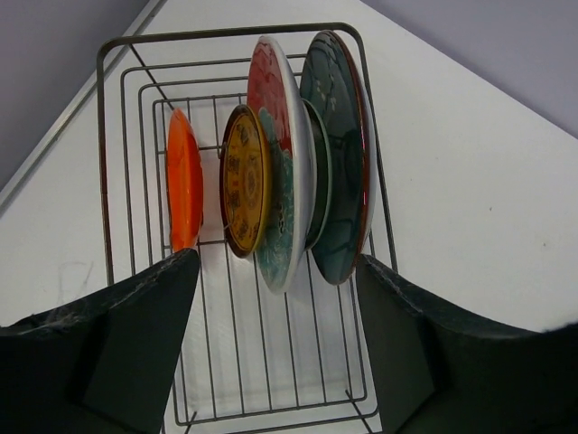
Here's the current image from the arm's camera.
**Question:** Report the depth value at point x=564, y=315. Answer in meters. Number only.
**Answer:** 0.434

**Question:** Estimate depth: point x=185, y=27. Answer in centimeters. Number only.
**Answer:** 44.9

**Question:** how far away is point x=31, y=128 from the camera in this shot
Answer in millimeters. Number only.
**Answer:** 423

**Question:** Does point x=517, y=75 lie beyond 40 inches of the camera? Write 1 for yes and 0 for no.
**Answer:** 0

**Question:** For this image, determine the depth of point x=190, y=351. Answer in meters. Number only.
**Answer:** 0.405

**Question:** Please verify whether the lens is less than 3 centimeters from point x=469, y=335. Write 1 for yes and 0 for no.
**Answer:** 0

